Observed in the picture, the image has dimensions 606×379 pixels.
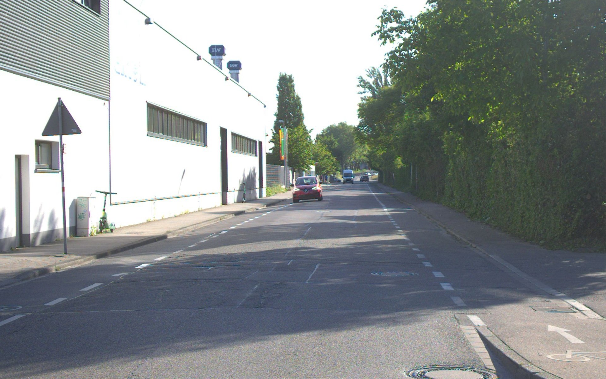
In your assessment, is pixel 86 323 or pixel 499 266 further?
pixel 499 266

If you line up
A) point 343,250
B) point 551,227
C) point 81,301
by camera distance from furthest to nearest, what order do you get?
point 551,227 > point 343,250 > point 81,301

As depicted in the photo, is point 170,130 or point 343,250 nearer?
point 343,250

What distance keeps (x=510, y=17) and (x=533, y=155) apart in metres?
3.71

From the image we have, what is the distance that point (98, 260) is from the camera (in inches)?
864

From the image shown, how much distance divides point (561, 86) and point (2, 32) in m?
13.1

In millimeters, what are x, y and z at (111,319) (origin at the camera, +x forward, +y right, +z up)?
(12141, -2123, -1494)

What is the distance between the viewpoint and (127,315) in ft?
41.0

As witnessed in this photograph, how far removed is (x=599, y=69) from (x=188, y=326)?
13.4 meters

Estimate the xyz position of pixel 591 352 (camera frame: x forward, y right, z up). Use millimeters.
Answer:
(9570, 2575, -1470)

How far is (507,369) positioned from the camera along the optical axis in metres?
9.04

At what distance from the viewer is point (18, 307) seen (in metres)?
13.7

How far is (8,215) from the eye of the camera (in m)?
22.6

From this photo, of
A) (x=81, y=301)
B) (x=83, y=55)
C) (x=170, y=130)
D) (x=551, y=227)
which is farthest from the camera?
(x=170, y=130)

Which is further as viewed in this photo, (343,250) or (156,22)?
(156,22)

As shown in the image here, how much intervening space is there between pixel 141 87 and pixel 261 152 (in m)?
41.4

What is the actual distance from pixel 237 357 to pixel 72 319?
3703mm

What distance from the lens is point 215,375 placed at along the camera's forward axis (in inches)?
338

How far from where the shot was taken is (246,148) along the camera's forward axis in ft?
221

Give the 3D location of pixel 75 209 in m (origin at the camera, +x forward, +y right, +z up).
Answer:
(27.67, -5.76, -0.61)

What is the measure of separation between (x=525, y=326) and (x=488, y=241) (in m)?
15.0

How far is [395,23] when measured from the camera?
1017 inches

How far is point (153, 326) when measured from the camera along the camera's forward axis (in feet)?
37.8
